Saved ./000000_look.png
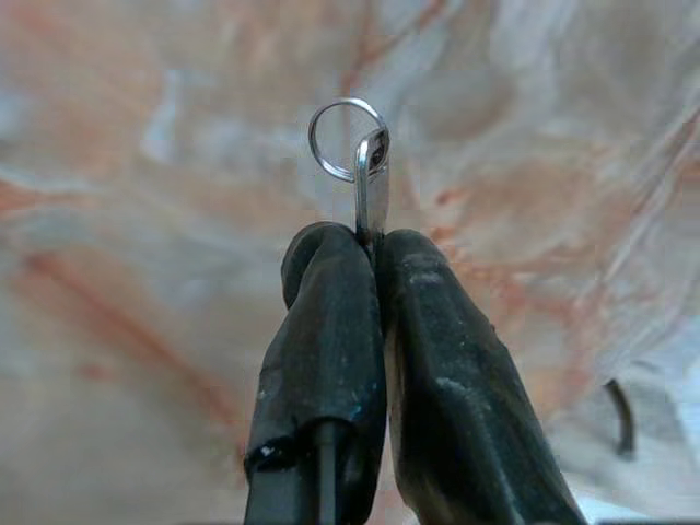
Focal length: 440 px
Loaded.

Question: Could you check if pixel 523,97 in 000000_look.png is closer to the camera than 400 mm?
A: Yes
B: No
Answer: A

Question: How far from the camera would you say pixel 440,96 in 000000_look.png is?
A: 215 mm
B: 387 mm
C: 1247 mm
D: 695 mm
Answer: A

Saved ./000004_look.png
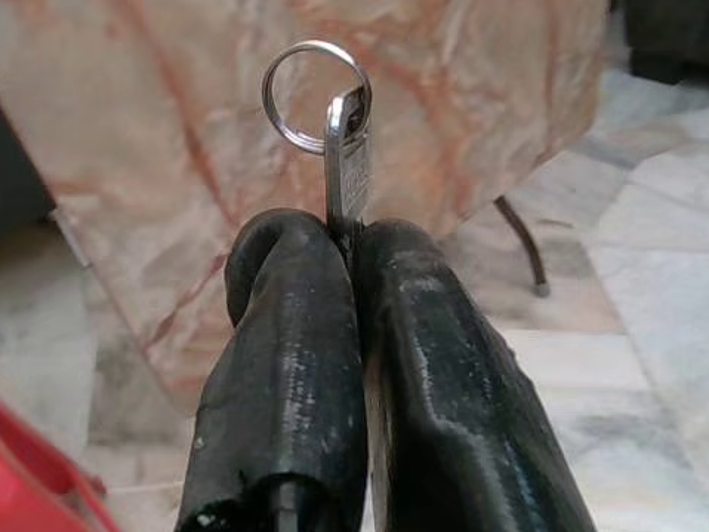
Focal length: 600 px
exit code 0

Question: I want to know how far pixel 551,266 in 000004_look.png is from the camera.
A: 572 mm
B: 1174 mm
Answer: B

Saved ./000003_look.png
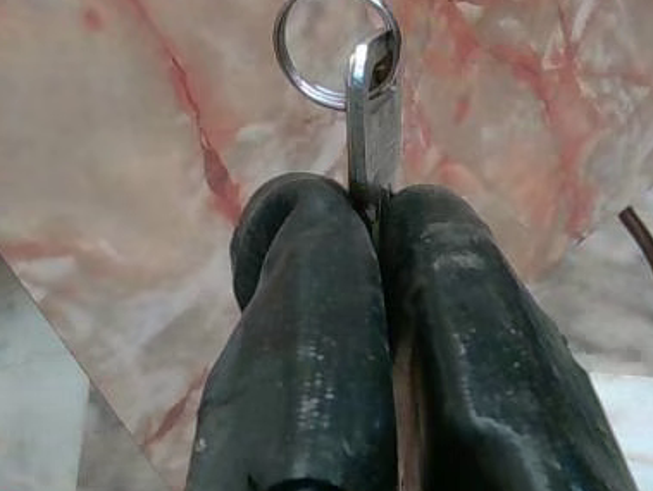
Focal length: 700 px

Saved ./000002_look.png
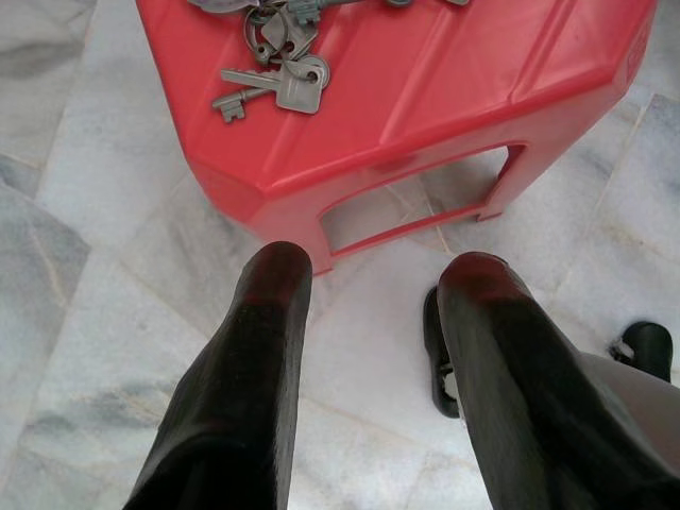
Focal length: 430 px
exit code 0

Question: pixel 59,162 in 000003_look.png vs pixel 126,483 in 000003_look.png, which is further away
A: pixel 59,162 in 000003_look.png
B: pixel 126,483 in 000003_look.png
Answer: B

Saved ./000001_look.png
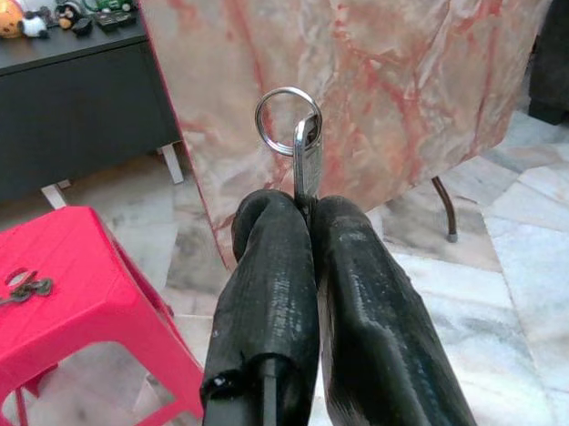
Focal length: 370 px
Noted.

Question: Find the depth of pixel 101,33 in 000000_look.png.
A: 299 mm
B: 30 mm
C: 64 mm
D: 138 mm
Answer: D

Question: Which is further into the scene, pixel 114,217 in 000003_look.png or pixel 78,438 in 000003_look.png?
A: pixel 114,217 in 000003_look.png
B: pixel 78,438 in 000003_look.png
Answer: B

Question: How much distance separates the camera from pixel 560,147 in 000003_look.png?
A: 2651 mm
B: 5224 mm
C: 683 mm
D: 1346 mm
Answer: C

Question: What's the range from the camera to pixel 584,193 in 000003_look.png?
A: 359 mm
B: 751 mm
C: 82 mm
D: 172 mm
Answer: B

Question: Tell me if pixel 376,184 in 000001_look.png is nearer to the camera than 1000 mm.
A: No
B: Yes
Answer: B

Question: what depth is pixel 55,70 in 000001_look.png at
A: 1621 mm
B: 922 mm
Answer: B

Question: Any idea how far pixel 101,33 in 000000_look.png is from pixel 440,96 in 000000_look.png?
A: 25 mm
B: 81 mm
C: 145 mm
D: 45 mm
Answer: C

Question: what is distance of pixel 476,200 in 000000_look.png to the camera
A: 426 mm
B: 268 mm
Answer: B

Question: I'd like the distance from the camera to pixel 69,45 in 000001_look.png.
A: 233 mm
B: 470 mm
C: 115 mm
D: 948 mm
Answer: D

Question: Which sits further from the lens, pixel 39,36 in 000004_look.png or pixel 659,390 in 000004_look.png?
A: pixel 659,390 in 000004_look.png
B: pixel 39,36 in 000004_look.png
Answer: A

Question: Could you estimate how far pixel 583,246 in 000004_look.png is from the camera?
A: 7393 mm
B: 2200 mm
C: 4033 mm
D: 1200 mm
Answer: D

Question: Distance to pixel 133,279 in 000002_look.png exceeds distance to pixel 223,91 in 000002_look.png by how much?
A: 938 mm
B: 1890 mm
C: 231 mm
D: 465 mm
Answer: D

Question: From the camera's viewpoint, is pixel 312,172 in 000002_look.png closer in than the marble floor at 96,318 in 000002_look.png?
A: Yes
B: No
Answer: A

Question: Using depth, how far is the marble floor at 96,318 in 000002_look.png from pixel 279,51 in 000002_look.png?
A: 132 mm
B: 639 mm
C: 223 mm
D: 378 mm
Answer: B

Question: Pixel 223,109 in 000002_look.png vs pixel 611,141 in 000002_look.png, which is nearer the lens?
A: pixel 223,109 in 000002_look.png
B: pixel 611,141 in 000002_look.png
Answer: A

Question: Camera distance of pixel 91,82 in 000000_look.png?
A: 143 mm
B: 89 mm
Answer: A

